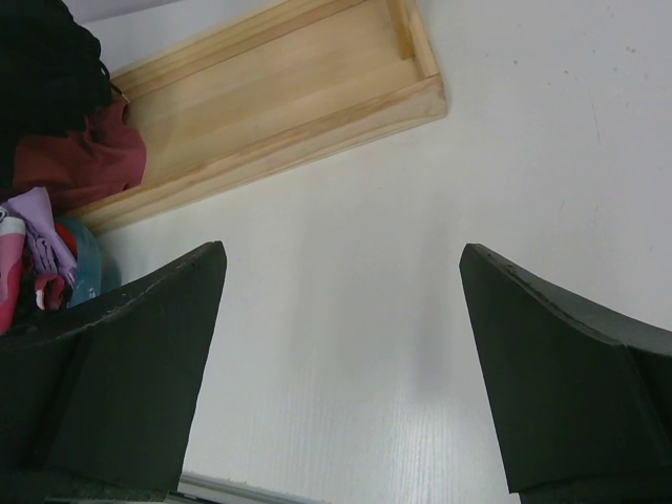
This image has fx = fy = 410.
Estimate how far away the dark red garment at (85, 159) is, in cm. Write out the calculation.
Physical size ≈ 18.1 cm
Edges: (13, 187), (141, 138)
Apparent size = √((141 − 13)² + (187 − 138)²) = 137 px
Distance from the camera = focal length × physical size / apparent size = 410 × 18.1 / 137 = 54.2 cm
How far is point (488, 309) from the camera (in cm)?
12.6
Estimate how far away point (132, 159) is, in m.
0.589
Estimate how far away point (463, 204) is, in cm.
41.7
